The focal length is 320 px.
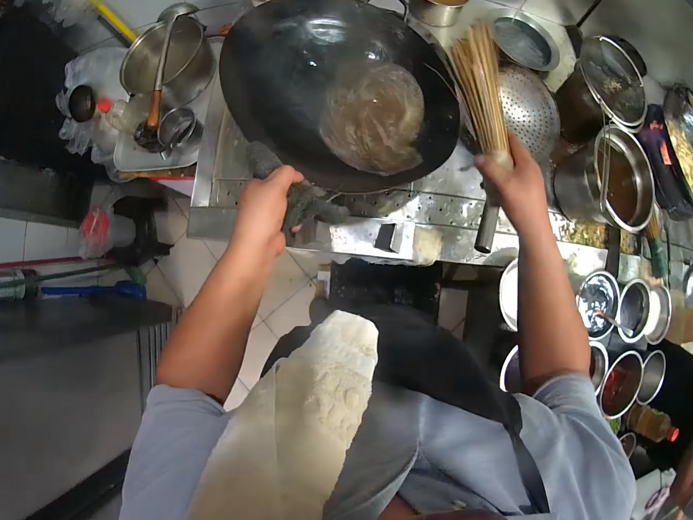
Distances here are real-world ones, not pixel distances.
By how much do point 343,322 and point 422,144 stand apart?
426mm

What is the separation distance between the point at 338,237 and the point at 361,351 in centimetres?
43.3

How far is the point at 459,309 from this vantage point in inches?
54.07

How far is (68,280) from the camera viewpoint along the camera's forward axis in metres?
1.207

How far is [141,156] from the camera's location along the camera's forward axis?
74.5 centimetres

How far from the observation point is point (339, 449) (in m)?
0.177

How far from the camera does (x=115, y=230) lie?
3.996ft

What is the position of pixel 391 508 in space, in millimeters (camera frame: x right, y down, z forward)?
(31, 153, 149)

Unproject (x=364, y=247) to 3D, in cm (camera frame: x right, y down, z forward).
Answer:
(3.7, -2.5, 65.5)

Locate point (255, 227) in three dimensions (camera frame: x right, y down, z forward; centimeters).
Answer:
(-9.7, -3.5, 32.6)

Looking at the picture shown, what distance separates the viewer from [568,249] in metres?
0.663

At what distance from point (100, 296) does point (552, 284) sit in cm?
194.1

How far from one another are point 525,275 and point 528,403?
183 millimetres

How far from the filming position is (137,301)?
1475 millimetres

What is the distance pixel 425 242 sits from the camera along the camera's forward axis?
26.34 inches

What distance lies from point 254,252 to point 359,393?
190 millimetres

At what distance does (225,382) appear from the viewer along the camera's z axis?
0.335 m
